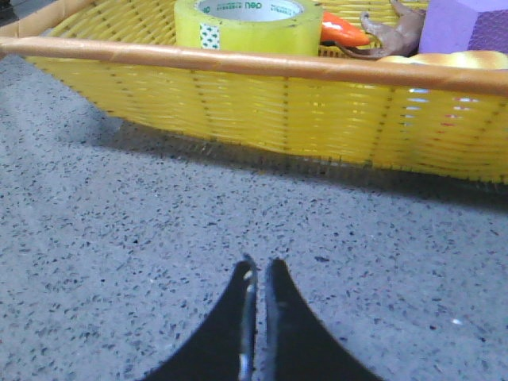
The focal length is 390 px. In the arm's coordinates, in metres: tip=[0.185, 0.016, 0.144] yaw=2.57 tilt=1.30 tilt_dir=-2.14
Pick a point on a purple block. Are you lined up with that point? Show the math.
Purple block: pixel (465, 26)
Going straight down, the gripper lands at: (261, 357)
Error right in the picture ≈ 0.150 m
Error up in the picture ≈ 0.209 m
Picture right, in the arm's axes = (cos(yaw), sin(yaw)) = (cos(2.57), sin(2.57)) = (-0.841, 0.541)
Picture up, in the arm's axes = (-sin(yaw), cos(yaw)) = (-0.541, -0.841)
Move = error right × picture right + error up × picture up = 0.150 × (-0.841, 0.541) + 0.209 × (-0.541, -0.841) = (-0.239, -0.095) m
Goal = tip + move = (0.185, 0.016) + (-0.239, -0.095) = (-0.054, -0.079) m
Length of the move = √((-0.239)² + (-0.095)²) = 0.257 m
Lined up (within 0.02 m)? 0.257 ≥ 0.02, so no
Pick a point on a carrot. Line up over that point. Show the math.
Carrot: pixel (343, 31)
Going straight down, the gripper lands at: (261, 357)
Error right in the picture ≈ 0.078 m
Error up in the picture ≈ 0.273 m
Picture right, in the arm's axes = (cos(yaw), sin(yaw)) = (cos(2.57), sin(2.57)) = (-0.841, 0.541)
Picture up, in the arm's axes = (-sin(yaw), cos(yaw)) = (-0.541, -0.841)
Move = error right × picture right + error up × picture up = 0.078 × (-0.841, 0.541) + 0.273 × (-0.541, -0.841) = (-0.213, -0.187) m
Goal = tip + move = (0.185, 0.016) + (-0.213, -0.187) = (-0.028, -0.171) m
Length of the move = √((-0.213)² + (-0.187)²) = 0.283 m
Lined up before the move (within 0.02 m)? 0.283 ≥ 0.02, so no
